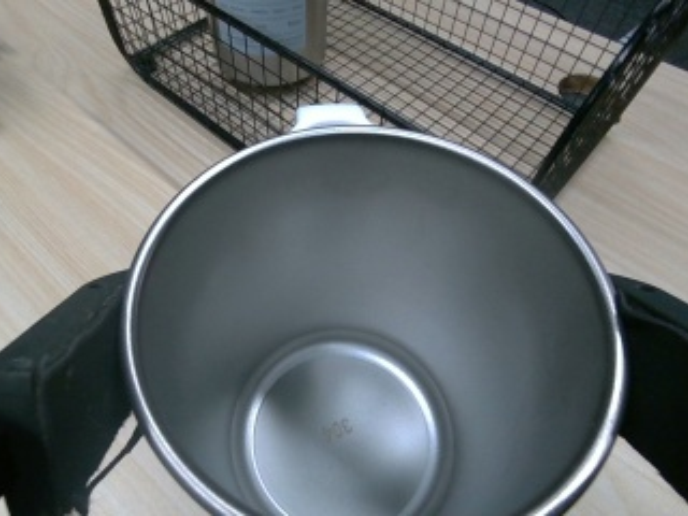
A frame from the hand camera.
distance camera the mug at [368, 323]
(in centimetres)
12.7

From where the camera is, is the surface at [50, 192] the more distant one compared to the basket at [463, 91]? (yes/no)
No

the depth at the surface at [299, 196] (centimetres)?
10.0

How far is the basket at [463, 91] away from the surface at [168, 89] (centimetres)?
22.9

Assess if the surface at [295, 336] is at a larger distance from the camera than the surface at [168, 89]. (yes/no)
No

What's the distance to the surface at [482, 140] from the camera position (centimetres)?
34.5

